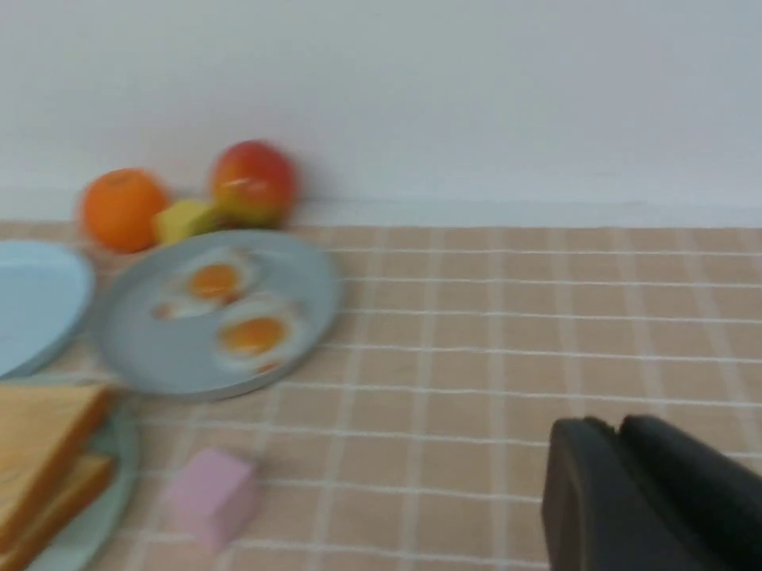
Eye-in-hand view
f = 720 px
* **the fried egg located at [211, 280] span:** 3.5 inches.
